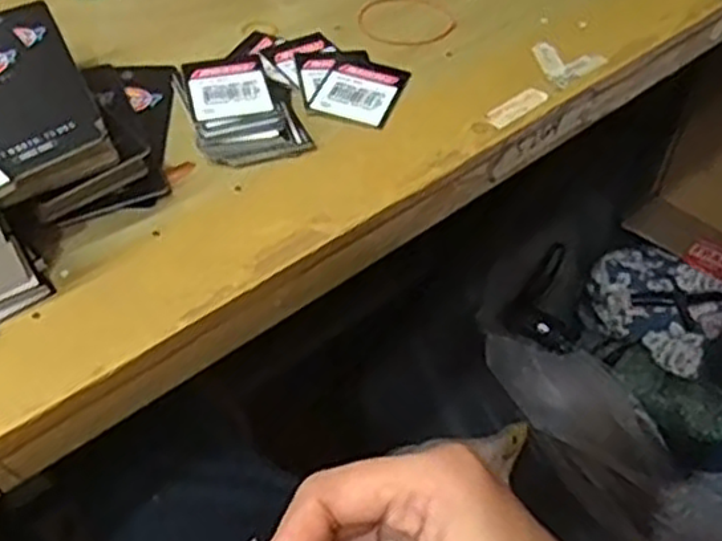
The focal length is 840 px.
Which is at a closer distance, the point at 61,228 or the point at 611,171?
the point at 61,228

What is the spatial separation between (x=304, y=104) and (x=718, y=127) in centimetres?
78.5

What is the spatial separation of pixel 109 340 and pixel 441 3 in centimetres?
27.9

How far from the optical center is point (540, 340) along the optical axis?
0.93 meters

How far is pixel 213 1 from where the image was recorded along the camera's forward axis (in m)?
0.47

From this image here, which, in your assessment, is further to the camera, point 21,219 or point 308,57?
point 308,57

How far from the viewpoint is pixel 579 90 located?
16.45 inches

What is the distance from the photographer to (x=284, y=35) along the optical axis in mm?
447

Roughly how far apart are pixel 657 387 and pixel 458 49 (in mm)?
554

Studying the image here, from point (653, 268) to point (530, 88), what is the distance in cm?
61.0

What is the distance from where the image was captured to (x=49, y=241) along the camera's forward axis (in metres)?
0.34

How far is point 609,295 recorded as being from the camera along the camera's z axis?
953mm

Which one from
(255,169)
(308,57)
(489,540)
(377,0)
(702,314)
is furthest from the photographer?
(702,314)

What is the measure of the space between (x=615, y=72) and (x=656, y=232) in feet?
1.80

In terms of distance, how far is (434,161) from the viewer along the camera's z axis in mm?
379

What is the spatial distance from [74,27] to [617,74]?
11.37 inches

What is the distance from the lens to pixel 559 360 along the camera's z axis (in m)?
0.87

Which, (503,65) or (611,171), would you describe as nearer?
(503,65)

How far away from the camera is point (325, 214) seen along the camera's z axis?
35.3cm

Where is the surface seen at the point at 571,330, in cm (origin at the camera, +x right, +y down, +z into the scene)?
(23.3, 6.7, 93.3)

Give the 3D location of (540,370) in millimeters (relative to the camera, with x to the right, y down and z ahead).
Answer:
(180, 100, 845)

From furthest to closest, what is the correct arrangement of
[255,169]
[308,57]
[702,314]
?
[702,314] → [308,57] → [255,169]

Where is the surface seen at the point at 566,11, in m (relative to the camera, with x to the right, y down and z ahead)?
(0.113, -0.143, 0.465)
